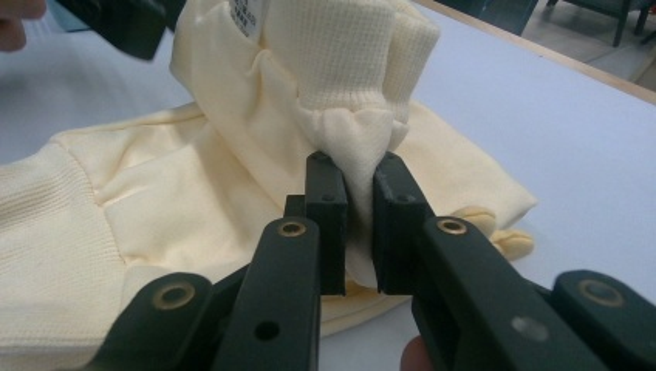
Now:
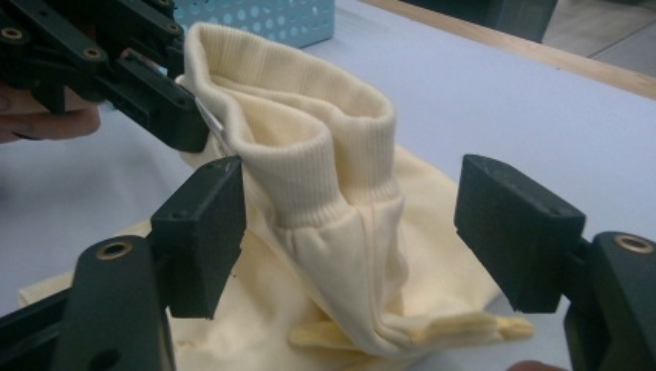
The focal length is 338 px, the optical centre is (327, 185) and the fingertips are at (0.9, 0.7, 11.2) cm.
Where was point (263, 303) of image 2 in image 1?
[236, 223]
